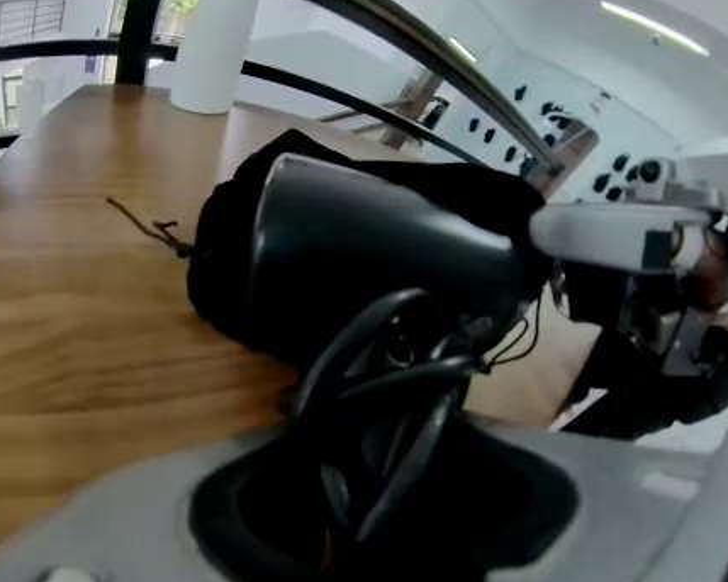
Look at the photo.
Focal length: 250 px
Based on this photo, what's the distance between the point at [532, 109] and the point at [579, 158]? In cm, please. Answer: The vector from the point at [532, 109] to the point at [579, 158] has a length of 271.5 cm.
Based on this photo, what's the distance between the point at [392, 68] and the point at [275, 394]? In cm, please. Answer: The vector from the point at [392, 68] to the point at [275, 394] has a length of 241.4 cm.
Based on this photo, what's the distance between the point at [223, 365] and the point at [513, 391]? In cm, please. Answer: The vector from the point at [223, 365] to the point at [513, 391] has a length of 24.1 cm.
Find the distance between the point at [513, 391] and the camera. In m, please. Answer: The camera is separated from the point at [513, 391] by 0.213 m.
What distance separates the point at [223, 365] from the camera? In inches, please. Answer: The estimated depth of the point at [223, 365] from the camera is 4.9 in.
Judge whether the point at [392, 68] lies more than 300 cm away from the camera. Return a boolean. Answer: False
